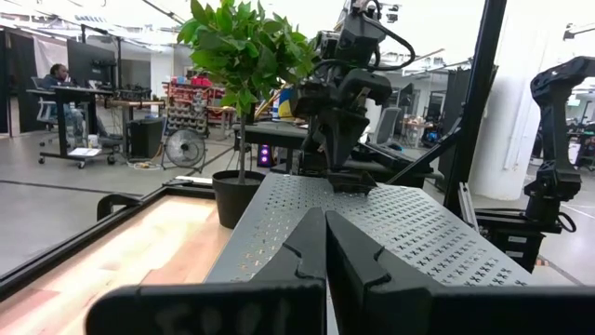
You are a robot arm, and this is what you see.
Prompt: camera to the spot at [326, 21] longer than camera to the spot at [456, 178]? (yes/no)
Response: yes

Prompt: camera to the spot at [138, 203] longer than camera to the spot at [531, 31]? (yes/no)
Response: no

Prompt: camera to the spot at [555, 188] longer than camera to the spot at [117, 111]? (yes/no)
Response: no

